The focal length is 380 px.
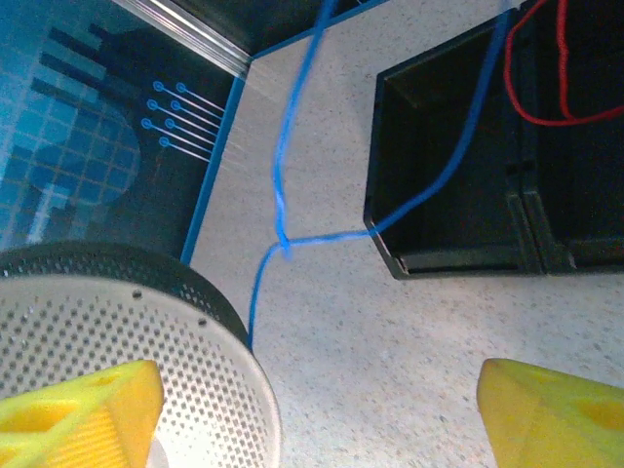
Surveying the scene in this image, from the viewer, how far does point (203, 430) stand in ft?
0.576

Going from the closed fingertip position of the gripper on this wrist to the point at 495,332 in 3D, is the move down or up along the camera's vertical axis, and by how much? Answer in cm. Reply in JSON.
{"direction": "down", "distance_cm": 3.8}

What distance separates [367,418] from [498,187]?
236 mm

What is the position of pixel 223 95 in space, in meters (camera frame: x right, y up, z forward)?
(-0.184, 0.293, 0.779)

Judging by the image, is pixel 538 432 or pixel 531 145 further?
pixel 531 145

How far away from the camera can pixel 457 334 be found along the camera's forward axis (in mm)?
311

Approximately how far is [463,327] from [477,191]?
0.379 ft

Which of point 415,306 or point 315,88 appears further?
point 315,88

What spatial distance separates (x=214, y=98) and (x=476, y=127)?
0.575 metres

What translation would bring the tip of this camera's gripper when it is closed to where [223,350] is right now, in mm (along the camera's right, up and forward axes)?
(-42, -16, 78)

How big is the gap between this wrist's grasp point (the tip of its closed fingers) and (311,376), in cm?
34.1

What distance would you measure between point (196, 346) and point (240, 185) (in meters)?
0.497

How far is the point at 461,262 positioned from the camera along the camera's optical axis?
286mm

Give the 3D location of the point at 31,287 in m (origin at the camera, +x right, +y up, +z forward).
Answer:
(-0.105, -0.018, 0.140)

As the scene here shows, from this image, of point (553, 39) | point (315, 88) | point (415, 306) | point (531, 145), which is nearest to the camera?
point (531, 145)

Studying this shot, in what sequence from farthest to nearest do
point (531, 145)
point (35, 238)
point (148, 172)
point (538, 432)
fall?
point (148, 172) > point (35, 238) > point (531, 145) > point (538, 432)

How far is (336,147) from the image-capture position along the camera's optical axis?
1.589 ft

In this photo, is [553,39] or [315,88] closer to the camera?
[553,39]

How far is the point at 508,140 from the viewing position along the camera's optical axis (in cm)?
24.0

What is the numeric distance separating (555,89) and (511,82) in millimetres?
32

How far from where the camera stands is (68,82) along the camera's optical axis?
1.980ft

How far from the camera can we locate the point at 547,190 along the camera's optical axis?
227 millimetres

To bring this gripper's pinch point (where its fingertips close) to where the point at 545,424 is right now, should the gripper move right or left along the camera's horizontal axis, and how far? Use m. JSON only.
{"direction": "right", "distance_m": 0.040}

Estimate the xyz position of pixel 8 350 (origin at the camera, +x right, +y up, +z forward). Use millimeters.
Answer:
(-115, -42, 143)

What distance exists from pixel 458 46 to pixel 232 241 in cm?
42.9

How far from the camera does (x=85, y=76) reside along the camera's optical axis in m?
0.618

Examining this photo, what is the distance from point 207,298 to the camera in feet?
0.594
